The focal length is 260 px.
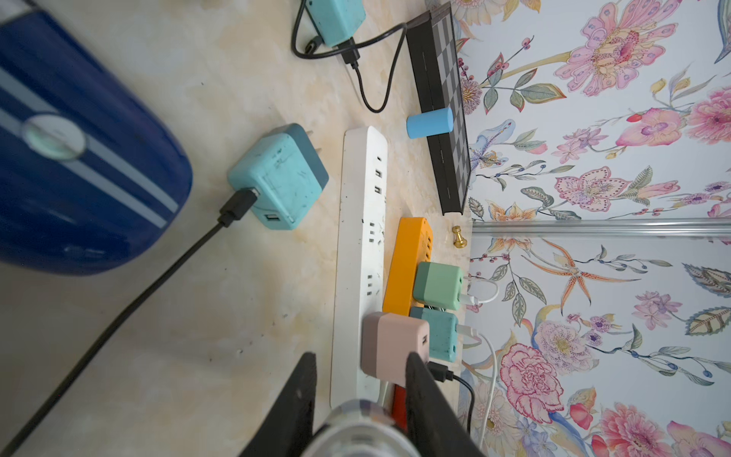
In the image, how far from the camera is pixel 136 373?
0.337 ft

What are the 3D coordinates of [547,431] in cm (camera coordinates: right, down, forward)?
(42.4, 44.6, 58.6)

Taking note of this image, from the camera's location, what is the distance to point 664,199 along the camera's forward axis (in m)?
0.643

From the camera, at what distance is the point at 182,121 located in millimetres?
118

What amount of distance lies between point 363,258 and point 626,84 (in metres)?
0.628

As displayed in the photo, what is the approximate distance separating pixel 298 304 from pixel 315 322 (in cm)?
2.3

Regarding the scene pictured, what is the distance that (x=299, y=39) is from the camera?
0.606 feet

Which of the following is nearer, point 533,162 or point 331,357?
point 331,357

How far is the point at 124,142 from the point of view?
0.258 ft

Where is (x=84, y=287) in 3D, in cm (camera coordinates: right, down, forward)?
(-9.9, 2.2, 9.1)

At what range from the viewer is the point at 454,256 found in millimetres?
614

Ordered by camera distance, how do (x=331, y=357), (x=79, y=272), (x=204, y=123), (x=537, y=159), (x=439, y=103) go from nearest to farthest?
(x=79, y=272)
(x=204, y=123)
(x=331, y=357)
(x=439, y=103)
(x=537, y=159)

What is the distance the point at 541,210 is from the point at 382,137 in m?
0.769

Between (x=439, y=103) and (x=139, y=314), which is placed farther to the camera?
(x=439, y=103)

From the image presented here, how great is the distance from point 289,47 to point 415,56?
0.860 ft

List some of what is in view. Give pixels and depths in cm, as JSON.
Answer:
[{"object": "loose teal adapter", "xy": [276, 178], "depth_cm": 13.2}, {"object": "shaver", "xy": [79, 158], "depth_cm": 6.9}]

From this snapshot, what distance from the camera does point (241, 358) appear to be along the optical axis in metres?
0.141

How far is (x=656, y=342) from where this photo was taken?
59.0cm
